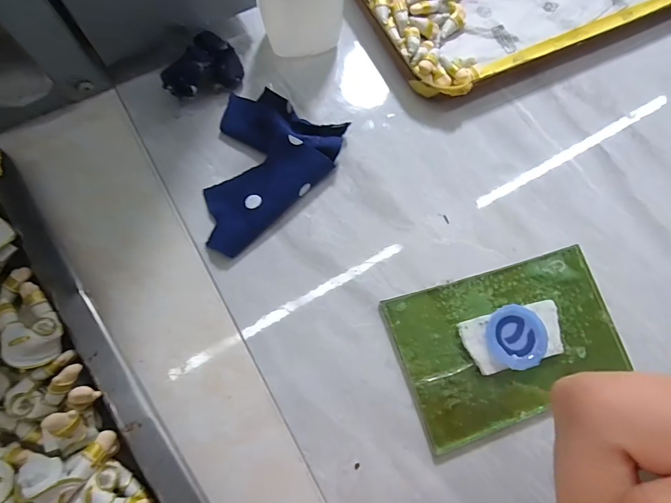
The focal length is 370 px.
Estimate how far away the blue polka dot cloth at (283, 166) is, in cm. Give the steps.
Edge pixels: (285, 98), (229, 257)
True size ≈ 8.5 cm
Apparent size = √((285 - 229)² + (257 - 98)²) = 169 px
Depth = focal length · true size / apparent size = 370 · 8.5 / 169 = 18.6 cm
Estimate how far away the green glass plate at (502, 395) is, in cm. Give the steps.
Edge pixels: (406, 383), (606, 307)
True size ≈ 10.0 cm
Apparent size = √((606 - 406)² + (383 - 307)²) = 214 px
Depth = focal length · true size / apparent size = 370 · 10.0 / 214 = 17.3 cm
